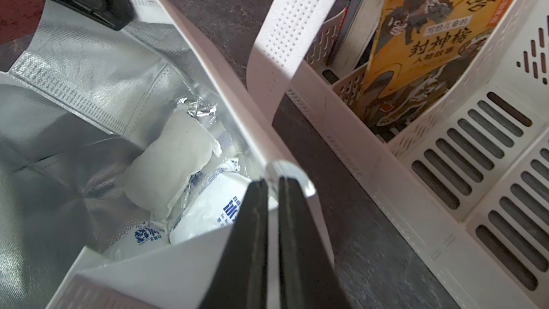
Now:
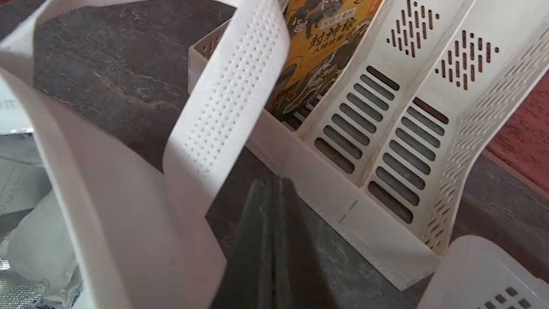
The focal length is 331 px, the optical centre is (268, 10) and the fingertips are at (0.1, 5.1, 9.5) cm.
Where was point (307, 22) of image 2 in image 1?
[406, 25]
